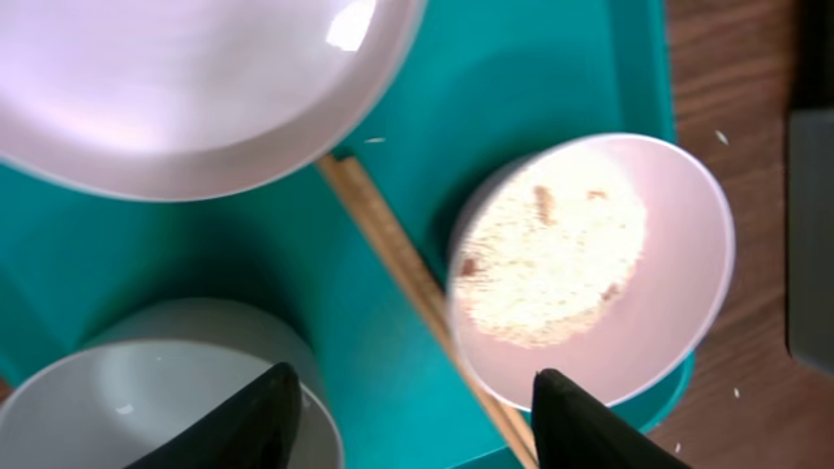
**Question:** Would a straight-line move of 7 centimetres from the gripper's fingertips be too short to reach the teal tray at (531, 73)?
(A) Yes
(B) No
**Answer:** (A)

**Question:** Is it true that advancing the gripper 4 centimetres would make its fingertips undershoot the pink bowl at (618, 357)?
(A) Yes
(B) No
**Answer:** (A)

**Question:** In the image, is the teal tray at (531, 73) down or up with respect to the pink bowl at (618, 357)?
(A) up
(B) down
**Answer:** (A)

